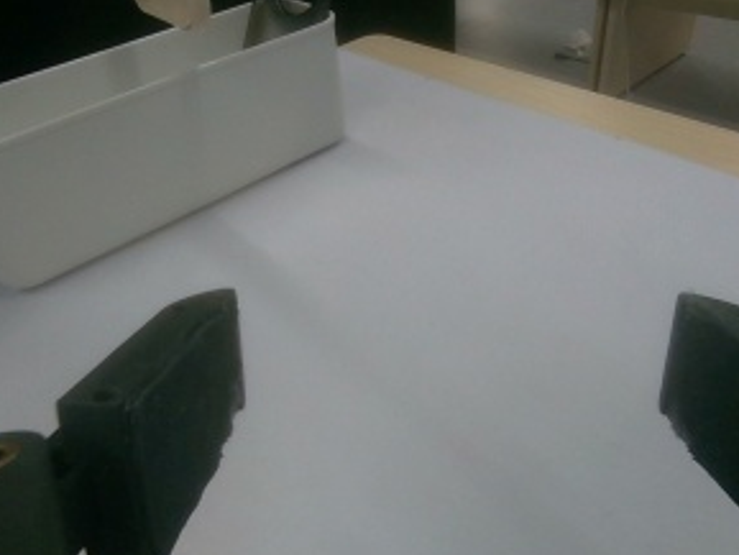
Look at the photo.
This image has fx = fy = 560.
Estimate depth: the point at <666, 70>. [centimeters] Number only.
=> 196.7
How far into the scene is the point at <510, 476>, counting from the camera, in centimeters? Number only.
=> 22.4
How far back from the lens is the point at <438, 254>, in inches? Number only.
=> 13.1
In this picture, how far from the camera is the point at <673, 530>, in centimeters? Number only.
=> 19.8
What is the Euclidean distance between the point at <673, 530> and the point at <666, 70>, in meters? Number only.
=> 2.190
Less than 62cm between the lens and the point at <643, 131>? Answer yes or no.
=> Yes
